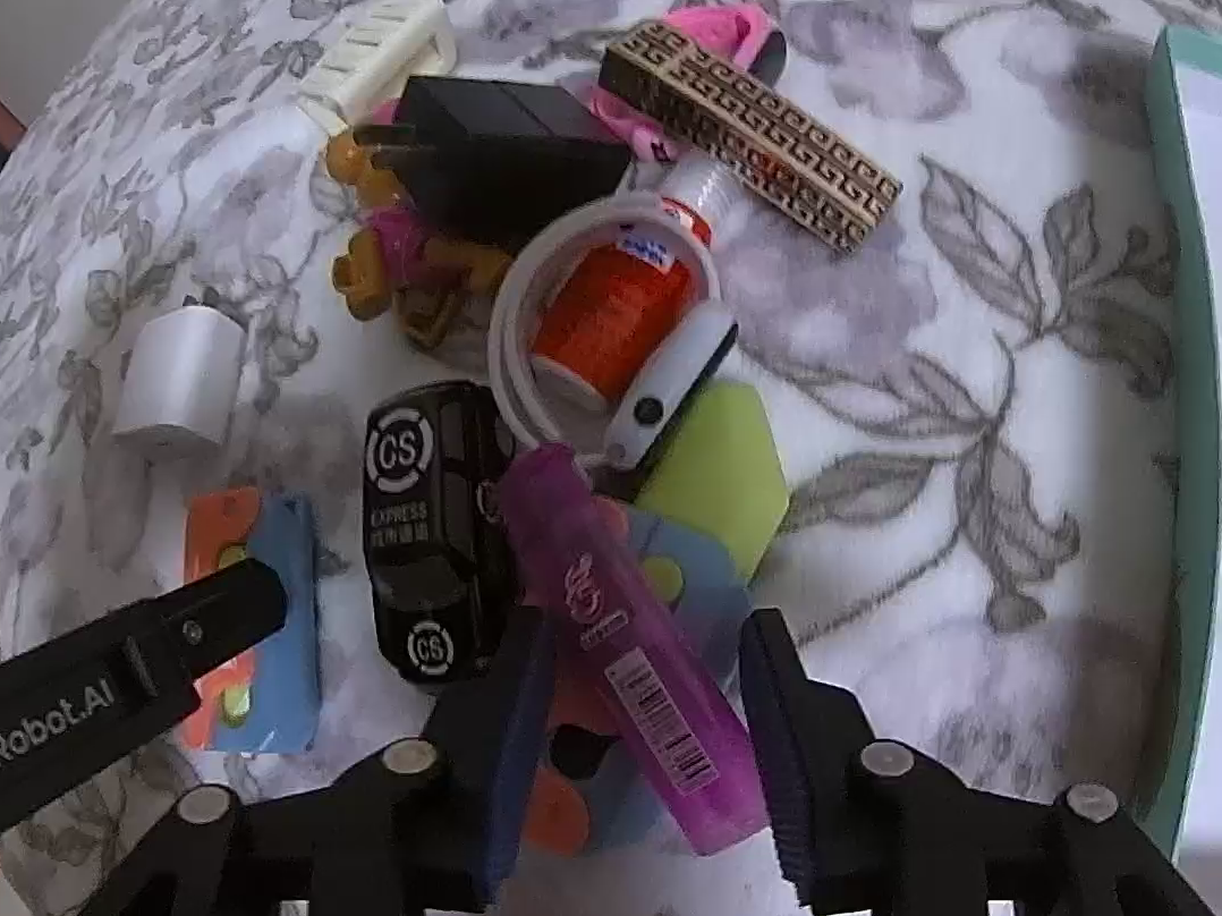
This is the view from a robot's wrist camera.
Q1. Please report the distance between the lens and the purple lighter at pixel (680, 726). Report lengths in cm. Roughly is fine.
A1. 11 cm

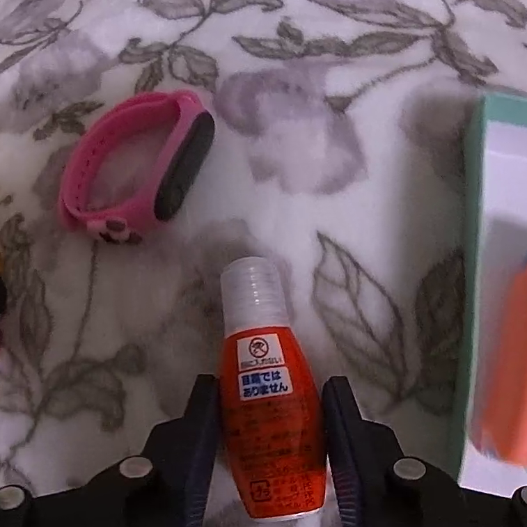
Q2. Please report the distance between the lens and the orange glue bottle at pixel (268, 392). Report lengths in cm. Roughly is fine.
A2. 11 cm

